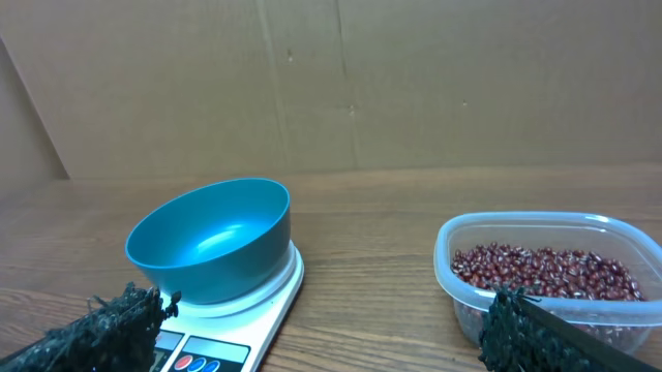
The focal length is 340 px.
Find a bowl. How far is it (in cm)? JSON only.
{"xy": [208, 243], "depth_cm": 41.1}
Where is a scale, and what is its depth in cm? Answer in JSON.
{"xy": [217, 339], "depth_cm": 30.4}
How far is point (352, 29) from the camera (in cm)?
55.7
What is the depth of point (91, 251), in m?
0.53
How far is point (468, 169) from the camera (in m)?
0.59
